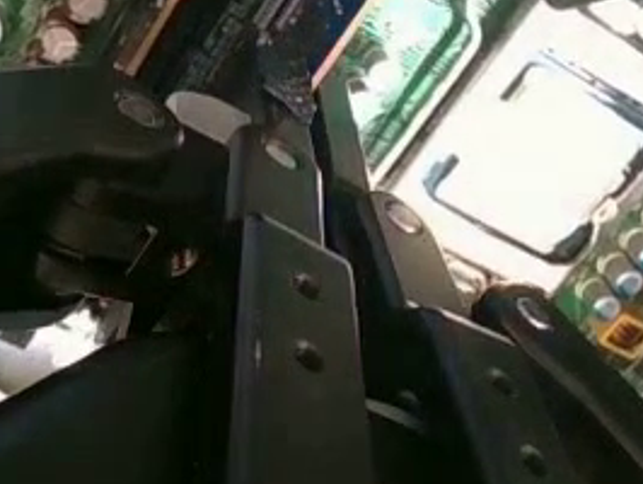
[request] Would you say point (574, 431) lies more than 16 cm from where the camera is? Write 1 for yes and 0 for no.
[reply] 0
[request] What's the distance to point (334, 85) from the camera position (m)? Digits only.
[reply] 0.159
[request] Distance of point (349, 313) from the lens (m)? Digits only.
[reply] 0.095
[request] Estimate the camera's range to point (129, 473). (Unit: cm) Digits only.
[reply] 7.3
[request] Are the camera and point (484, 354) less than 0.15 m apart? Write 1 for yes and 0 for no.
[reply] 1
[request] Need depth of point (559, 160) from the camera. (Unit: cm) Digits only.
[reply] 19.6
